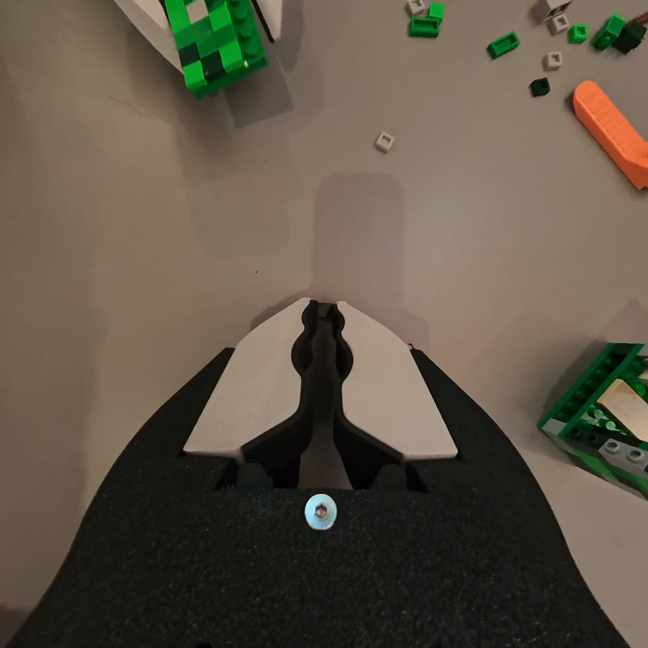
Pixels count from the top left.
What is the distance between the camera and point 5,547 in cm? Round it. 14
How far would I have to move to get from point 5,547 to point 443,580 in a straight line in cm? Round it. 21
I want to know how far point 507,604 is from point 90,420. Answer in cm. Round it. 18
